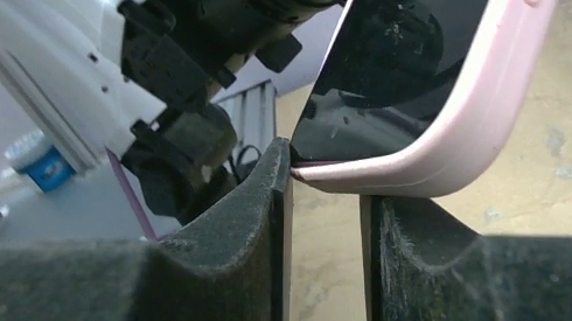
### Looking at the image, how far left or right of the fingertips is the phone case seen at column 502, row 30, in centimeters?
right: 2.8 centimeters

